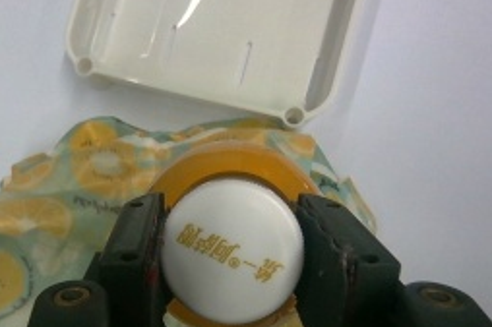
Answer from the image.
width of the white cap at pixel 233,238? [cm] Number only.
3.0
